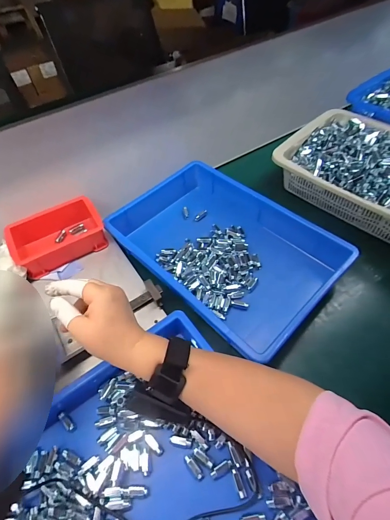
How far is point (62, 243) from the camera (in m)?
0.49
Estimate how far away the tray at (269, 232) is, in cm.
51.0
